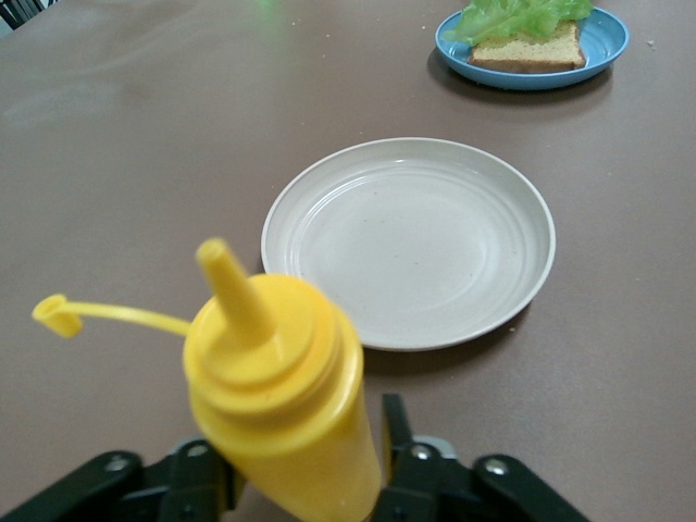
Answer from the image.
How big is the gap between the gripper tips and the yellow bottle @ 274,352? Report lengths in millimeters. 74 mm
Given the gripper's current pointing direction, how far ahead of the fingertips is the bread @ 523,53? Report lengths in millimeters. 300 mm
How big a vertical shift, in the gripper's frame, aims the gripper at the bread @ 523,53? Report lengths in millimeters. 245 mm up
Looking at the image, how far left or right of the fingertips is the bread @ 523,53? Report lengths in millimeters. 194 mm right
